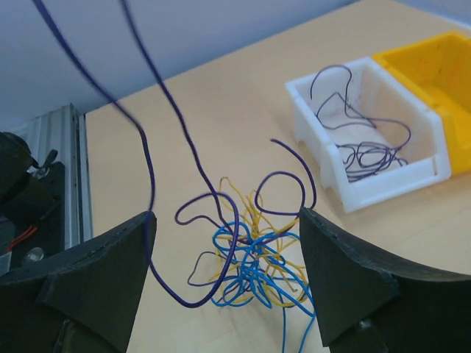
To reach the horizontal middle of the picture, the yellow bin near 432,66 must slide left.
In camera directions, the white rectangular plastic bin near 377,95 must be moved to the yellow bin near 432,66 by 9.4 cm right, 5.0 cm up and 2.8 cm forward.
